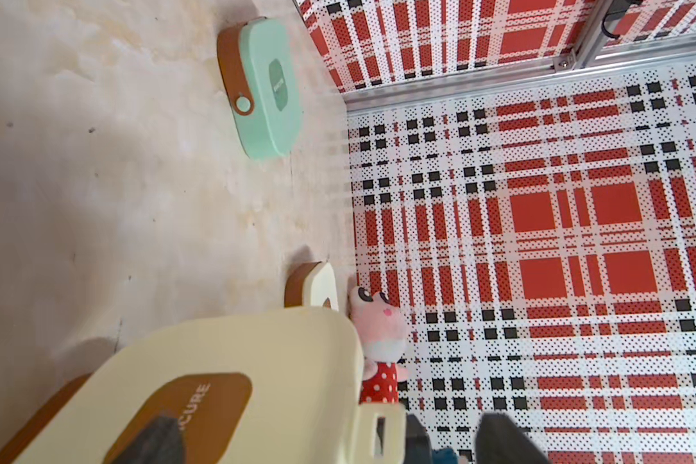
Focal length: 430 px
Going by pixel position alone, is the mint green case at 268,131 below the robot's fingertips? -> no
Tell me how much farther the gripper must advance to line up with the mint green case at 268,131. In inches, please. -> 10.8
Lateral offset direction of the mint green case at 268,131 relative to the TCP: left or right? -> left
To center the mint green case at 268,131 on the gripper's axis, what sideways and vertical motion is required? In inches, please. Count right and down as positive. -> (-1.9, 1.2)
